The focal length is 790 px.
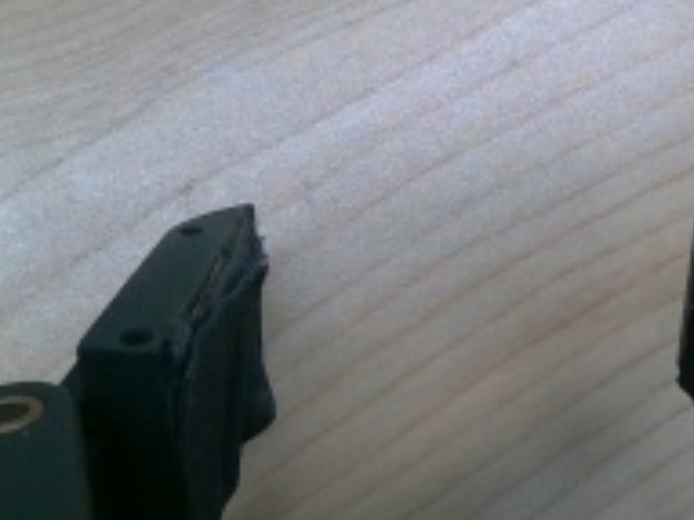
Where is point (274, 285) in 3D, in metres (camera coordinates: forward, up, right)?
(0.114, -0.004, -0.010)

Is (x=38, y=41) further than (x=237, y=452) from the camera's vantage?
Yes

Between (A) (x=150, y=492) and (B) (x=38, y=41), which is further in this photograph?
(B) (x=38, y=41)

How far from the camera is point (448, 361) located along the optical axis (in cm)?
11.4

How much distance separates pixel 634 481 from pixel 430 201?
5.1 cm

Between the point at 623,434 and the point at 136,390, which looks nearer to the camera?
the point at 136,390

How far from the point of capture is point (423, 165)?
0.118 meters

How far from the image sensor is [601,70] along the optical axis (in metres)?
0.123

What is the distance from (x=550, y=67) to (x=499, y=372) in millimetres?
48

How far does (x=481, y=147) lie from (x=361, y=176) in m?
0.019

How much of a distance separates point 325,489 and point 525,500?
0.029m

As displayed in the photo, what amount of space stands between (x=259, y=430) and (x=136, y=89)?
52 mm

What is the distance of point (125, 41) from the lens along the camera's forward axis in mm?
117

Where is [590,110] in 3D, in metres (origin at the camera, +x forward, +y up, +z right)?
(0.122, 0.023, 0.038)

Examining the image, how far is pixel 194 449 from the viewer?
0.071 meters

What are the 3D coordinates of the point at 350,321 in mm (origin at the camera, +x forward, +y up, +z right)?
(114, -9, 1)

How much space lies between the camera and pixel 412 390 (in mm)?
113

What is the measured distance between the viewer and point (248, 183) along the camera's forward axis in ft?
0.379

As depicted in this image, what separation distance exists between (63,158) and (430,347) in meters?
0.059

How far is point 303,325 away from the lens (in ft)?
0.372

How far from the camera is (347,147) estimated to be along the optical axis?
0.118 meters
